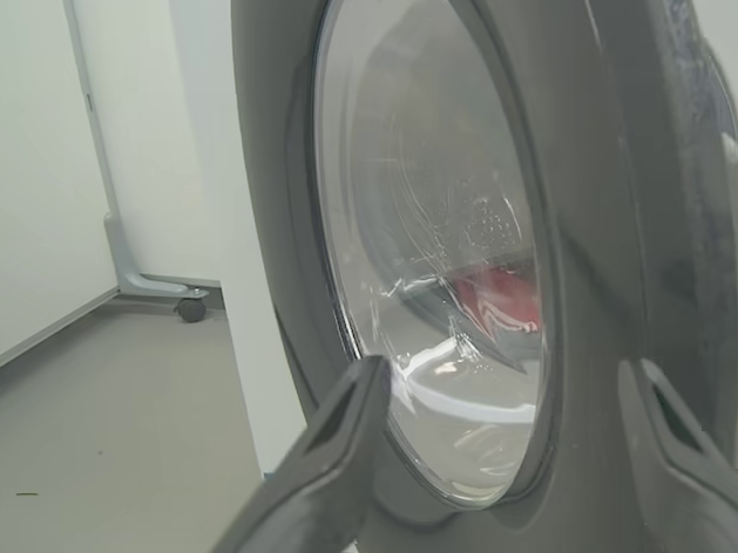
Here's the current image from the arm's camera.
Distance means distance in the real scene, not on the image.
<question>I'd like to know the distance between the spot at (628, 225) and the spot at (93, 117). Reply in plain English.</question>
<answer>approx 1.39 meters</answer>
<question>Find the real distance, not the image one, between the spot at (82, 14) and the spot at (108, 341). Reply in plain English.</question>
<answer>The distance is about 0.63 meters.</answer>
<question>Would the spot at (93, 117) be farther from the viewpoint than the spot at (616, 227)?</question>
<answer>yes</answer>
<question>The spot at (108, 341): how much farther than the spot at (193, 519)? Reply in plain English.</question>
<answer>The gap is 0.53 meters.</answer>
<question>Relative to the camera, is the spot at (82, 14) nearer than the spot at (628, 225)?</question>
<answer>no</answer>
